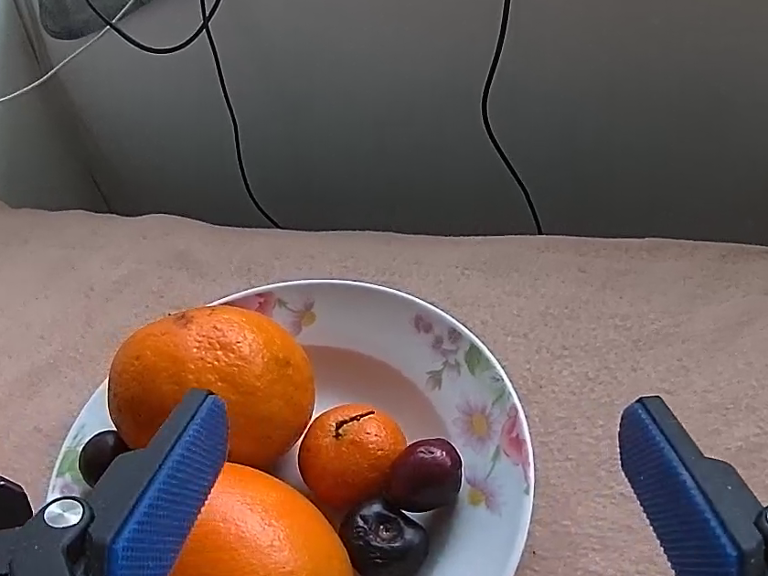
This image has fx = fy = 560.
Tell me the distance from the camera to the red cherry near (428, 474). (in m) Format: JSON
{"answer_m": 0.154}

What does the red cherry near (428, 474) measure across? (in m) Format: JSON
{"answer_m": 0.022}

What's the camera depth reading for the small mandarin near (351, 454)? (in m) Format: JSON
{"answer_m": 0.165}

